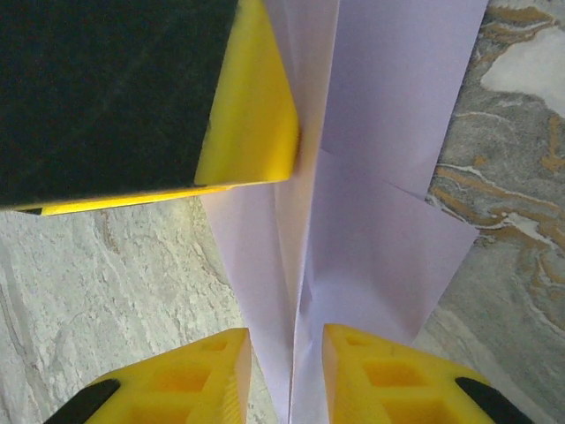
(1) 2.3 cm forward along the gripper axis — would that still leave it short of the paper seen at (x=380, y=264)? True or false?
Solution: false
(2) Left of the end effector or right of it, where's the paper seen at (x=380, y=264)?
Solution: I'd say right.
